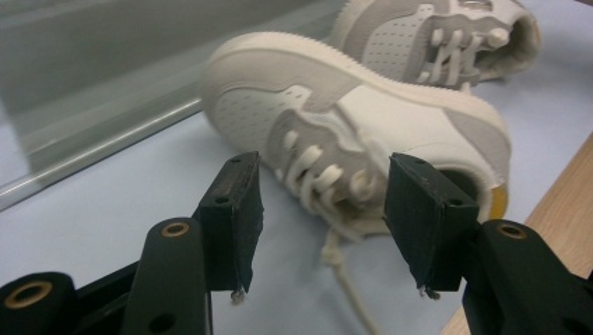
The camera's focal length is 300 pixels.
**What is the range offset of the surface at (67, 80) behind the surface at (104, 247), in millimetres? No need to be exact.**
Roughly 80 mm.

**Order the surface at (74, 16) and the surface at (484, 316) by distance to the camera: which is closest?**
The surface at (484, 316).

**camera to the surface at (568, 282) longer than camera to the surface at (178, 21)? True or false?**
False.

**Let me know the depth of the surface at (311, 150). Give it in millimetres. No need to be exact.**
Roughly 132 mm.

